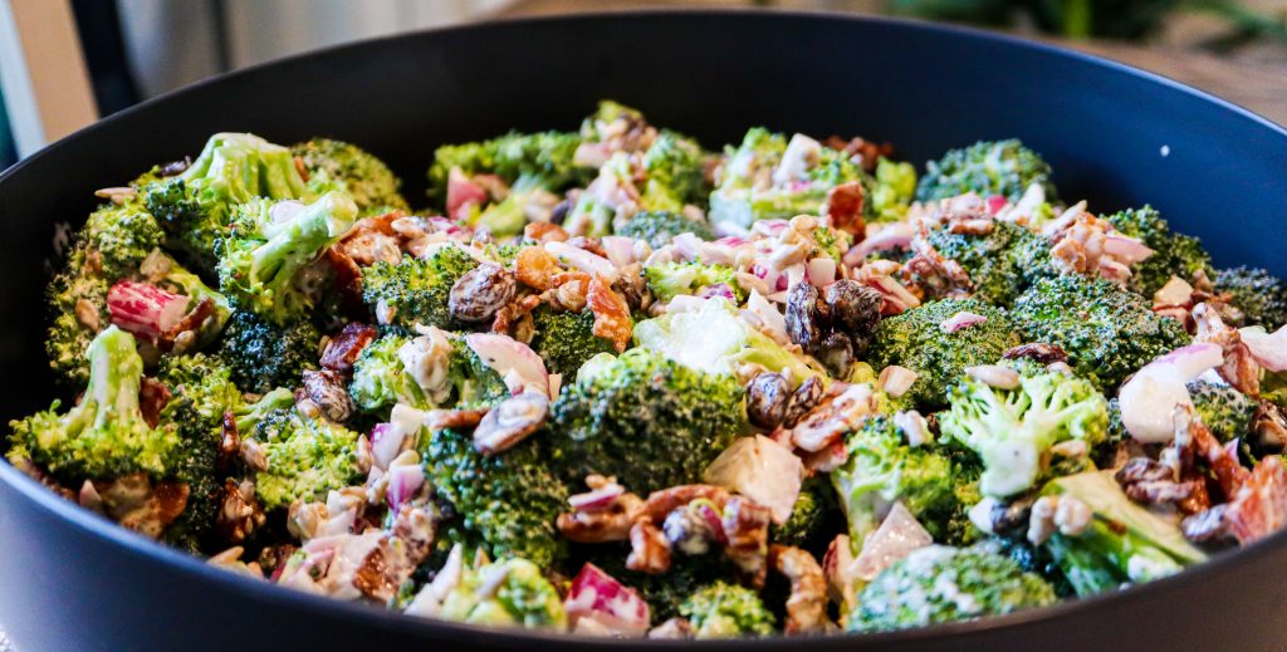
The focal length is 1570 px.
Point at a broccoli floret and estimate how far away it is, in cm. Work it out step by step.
Location: (947, 589)
Opposite edges: (846, 617), (1050, 584)
Apparent size = √((1050 - 846)² + (617 - 584)²) = 207 px
Real size ≈ 3.7 cm
Distance = focal length × real size / apparent size = 1570 × 3.7 / 207 = 28.1 cm
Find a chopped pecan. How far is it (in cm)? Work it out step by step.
Location: (802, 591)
Opposite edges: (787, 545), (815, 632)
Apparent size = √((815 - 787)² + (632 - 545)²) = 91 px
Real size ≈ 1.7 cm
Distance = focal length × real size / apparent size = 1570 × 1.7 / 91 = 29.3 cm
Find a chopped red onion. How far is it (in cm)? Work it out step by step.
Location: (606, 603)
Opposite edges: (569, 587), (649, 623)
Apparent size = √((649 - 569)² + (623 - 587)²) = 88 px
Real size ≈ 1.6 cm
Distance = focal length × real size / apparent size = 1570 × 1.6 / 88 = 28.5 cm
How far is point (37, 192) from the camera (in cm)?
36.8
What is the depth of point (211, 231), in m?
0.380
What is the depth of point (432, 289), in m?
0.353
